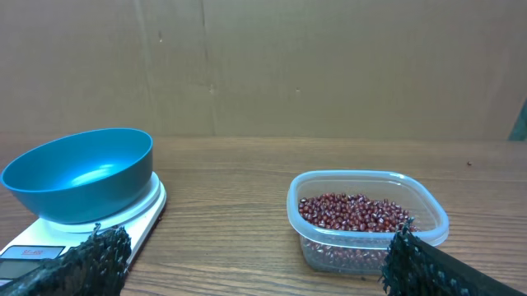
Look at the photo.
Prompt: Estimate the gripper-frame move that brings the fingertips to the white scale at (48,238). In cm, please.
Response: Left 25.9 cm / down 16.2 cm / forward 17.2 cm

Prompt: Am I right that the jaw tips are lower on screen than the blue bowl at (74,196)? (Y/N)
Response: Y

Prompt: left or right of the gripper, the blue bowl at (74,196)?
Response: Left

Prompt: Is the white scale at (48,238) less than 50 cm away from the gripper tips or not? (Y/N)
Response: Y

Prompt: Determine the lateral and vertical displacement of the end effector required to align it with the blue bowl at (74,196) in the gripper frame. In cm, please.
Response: Left 20.0 cm / down 9.4 cm

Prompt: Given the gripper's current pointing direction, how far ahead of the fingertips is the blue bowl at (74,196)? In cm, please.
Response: 16.2 cm

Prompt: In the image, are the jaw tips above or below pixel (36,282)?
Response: Above

